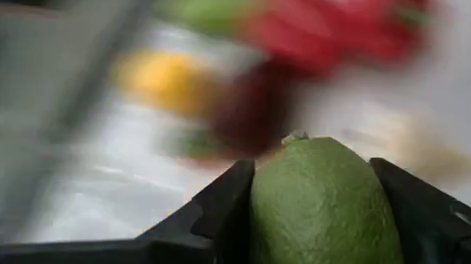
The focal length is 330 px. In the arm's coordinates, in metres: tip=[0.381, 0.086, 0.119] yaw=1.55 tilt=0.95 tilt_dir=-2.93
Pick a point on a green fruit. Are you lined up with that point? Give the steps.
Green fruit: at (326, 217)
Going straight down, the gripper lands at: (315, 176)
Offset right in the picture ~ 0.008 m
Offset up in the picture ~ -0.022 m
Picture right, in the arm's axes = (cos(yaw), sin(yaw)) = (cos(1.55), sin(1.55)) = (0.021, 1.000)
Picture up, in the arm's axes = (-sin(yaw), cos(yaw)) = (-1.000, 0.021)
Move = offset right * picture right + offset up * picture up = 0.008 * (0.021, 1.000) + (-0.022) * (-1.000, 0.021) = (0.022, 0.008) m
Target = tip + move = (0.381, 0.086) + (0.022, 0.008) = (0.403, 0.094) m
Distance to move = sqrt(0.022**2 + 0.008**2) = 0.023 m
Lined up (within 0.02 m)? 0.023 >= 0.02, so no
